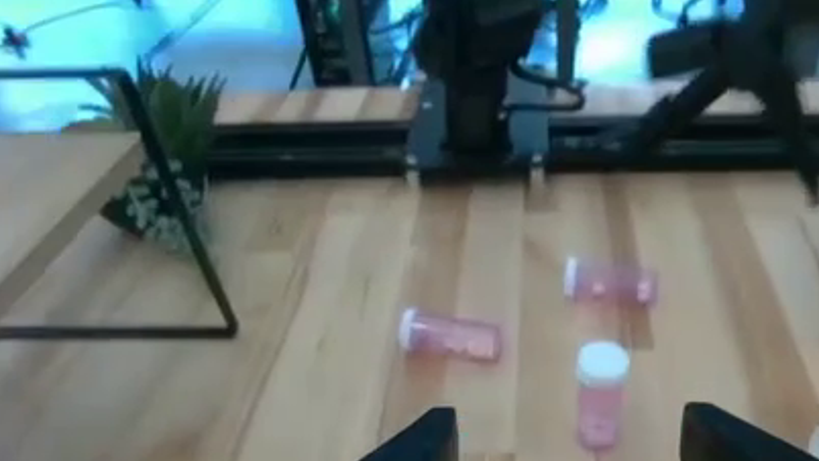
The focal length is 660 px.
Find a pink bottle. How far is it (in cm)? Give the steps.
Location: (441, 335)
Opposite edges: (400, 328), (499, 341)
Size in the image = √((499 − 400)² + (341 − 328)²) = 100 px
Real size ≈ 6.2 cm
Distance = focal length × real size ÷ size in the image = 660 × 6.2 ÷ 100 = 40.9 cm
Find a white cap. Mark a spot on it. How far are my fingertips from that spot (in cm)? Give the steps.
Where the fingertips would meet: at (569, 436), depth ≈ 11.0 cm
White cap: at (604, 357), depth ≈ 33.2 cm
Forward = object depth − fingertip depth = 33.2 − 11.0 = 22.2 cm
Right of the fingertips ≈ 3.8 cm
Down from the fingertips ≈ 0.0 cm
Straight-line distance = √(forward² + right² + down²) = √(22.2² + 3.8² + 0.0²) = 22.5 cm
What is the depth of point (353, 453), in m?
0.369
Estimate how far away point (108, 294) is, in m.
0.479
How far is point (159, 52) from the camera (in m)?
2.990
